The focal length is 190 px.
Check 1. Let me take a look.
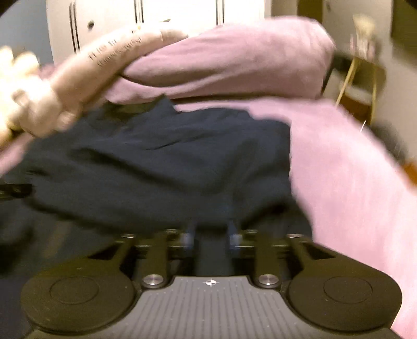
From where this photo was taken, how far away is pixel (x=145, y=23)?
The depth is 44.5 centimeters.
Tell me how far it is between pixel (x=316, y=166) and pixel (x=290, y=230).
Just about 15.1 centimeters.
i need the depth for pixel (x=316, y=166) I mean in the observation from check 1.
The camera is 26.0 centimeters from pixel (x=316, y=166).
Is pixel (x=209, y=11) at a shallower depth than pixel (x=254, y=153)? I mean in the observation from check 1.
Nope.
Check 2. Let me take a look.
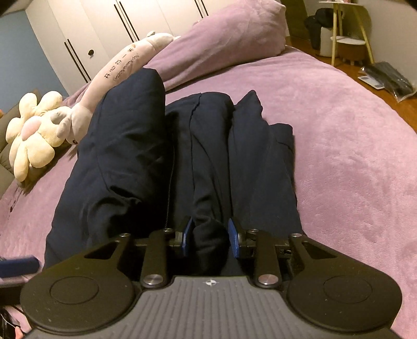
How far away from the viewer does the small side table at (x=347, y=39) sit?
Depth: 117.8 centimeters.
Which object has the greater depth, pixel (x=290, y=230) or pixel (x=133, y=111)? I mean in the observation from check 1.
Farther: pixel (x=133, y=111)
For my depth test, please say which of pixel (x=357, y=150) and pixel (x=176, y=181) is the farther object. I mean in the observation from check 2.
Pixel (x=357, y=150) sits farther back.
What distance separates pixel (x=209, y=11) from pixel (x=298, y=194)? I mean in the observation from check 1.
Somewhere around 204.4 centimeters.
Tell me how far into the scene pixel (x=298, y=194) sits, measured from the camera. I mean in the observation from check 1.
Maybe 22.5 centimeters.
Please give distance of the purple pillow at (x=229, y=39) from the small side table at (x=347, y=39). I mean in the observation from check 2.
Around 173.6 centimeters.
